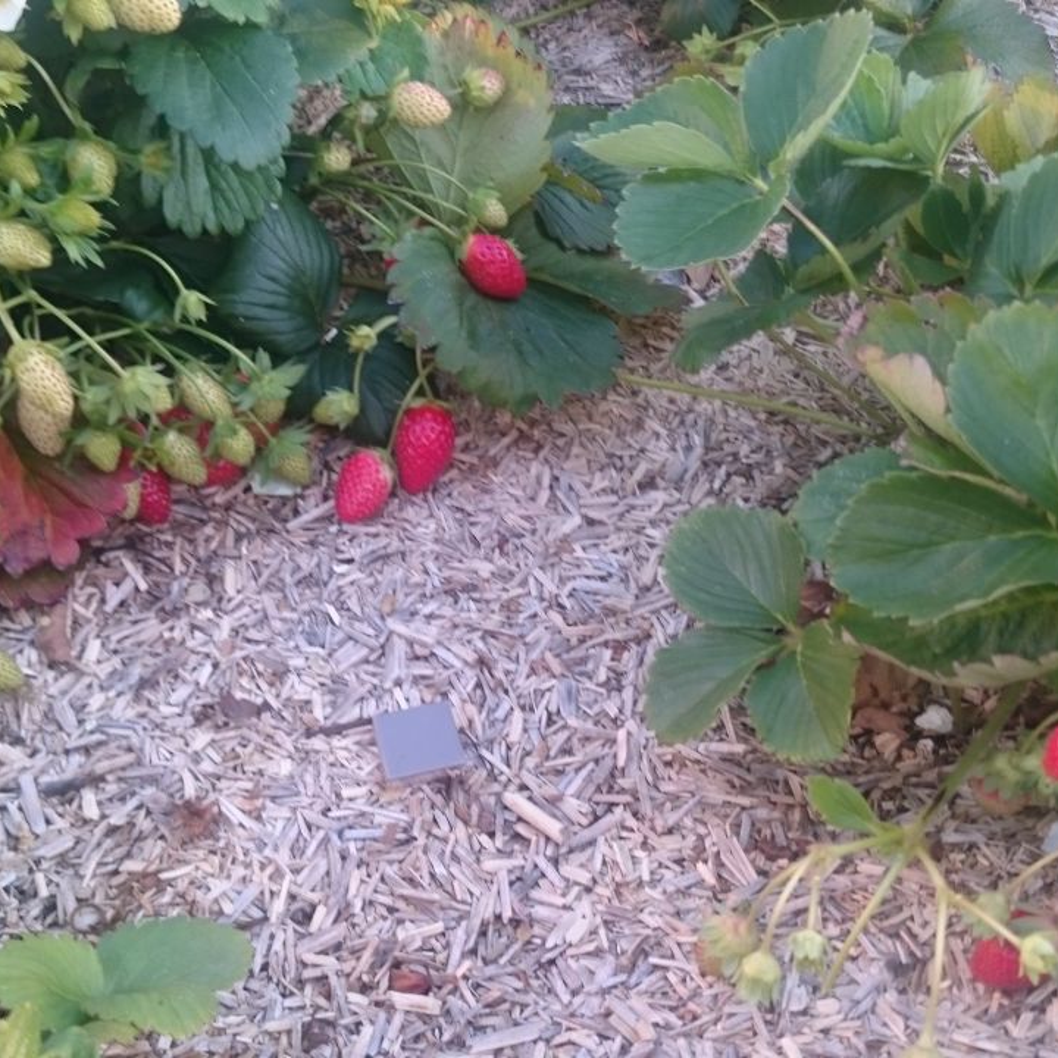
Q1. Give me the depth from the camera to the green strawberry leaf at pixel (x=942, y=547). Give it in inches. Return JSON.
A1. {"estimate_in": 22.5}

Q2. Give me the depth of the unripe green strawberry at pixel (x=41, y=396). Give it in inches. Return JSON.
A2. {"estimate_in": 25.9}

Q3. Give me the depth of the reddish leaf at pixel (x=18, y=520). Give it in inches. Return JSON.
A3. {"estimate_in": 26.9}

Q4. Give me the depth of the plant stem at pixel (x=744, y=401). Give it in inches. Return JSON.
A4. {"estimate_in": 29.1}

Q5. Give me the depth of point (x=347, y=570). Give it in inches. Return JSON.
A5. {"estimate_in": 28.4}

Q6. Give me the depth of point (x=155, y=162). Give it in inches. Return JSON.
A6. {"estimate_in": 27.0}

